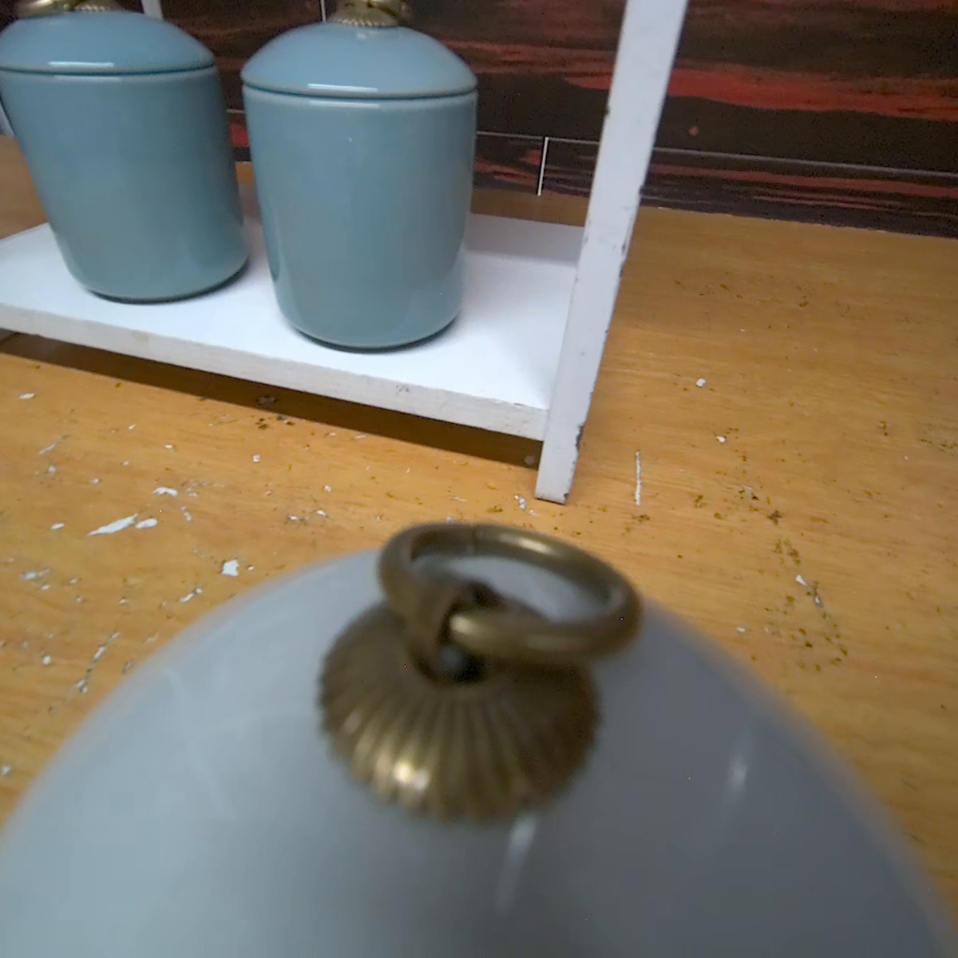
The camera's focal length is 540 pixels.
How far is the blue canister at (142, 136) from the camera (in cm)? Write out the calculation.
Real size: about 7.5 cm
Edge pixels: (32, 176), (224, 107)
Size in pixels = sqrt((224 - 32)^2 + (176 - 107)^2) = 204 px
Distance from the camera = focal length * real size / size in pixels = 540 * 7.5 / 204 = 19.9 cm
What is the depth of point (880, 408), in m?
0.24
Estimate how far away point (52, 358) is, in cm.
24.2
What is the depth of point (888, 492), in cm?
20.2
